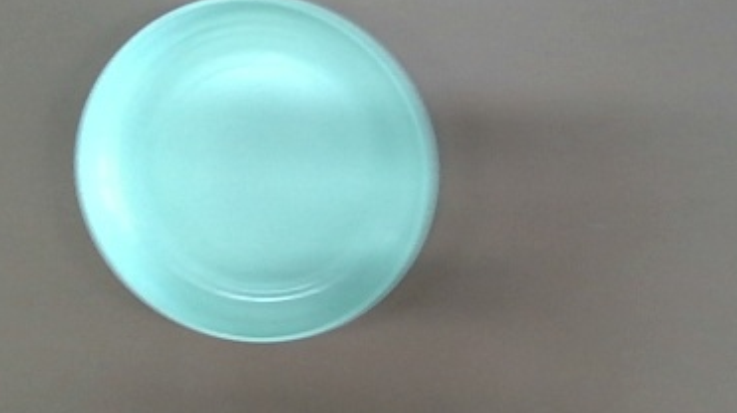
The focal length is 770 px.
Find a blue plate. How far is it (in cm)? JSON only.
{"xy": [259, 151], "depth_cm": 44.5}
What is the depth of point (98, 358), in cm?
48.3
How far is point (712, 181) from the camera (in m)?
0.452
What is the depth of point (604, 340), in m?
0.478
